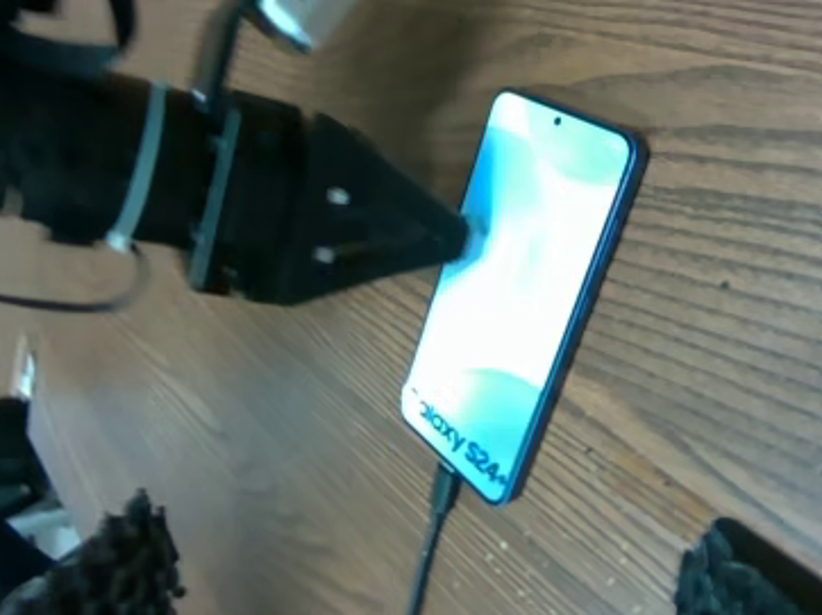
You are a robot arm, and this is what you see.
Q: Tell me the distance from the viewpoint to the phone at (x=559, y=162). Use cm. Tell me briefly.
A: The depth of the phone at (x=559, y=162) is 27.4 centimetres.
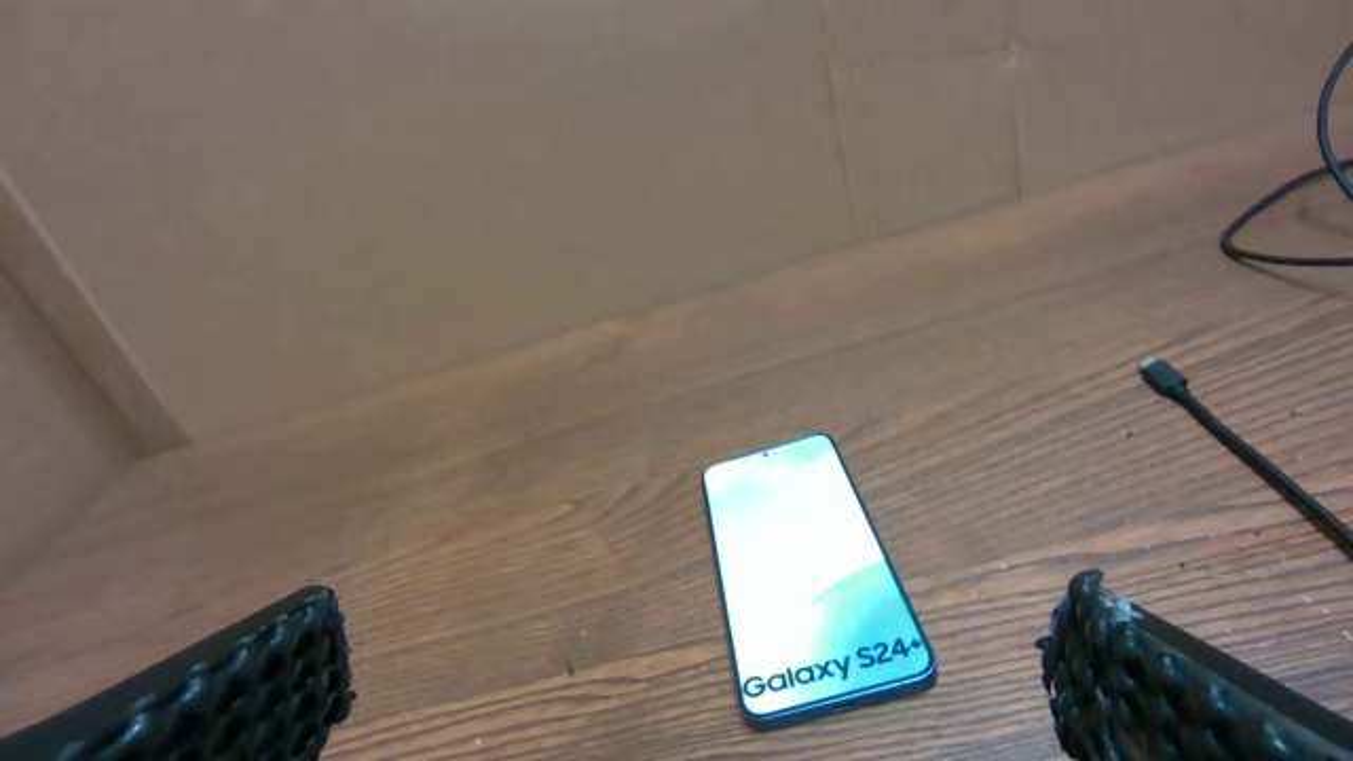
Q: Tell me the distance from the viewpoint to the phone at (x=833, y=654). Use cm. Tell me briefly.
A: The depth of the phone at (x=833, y=654) is 26.5 centimetres.
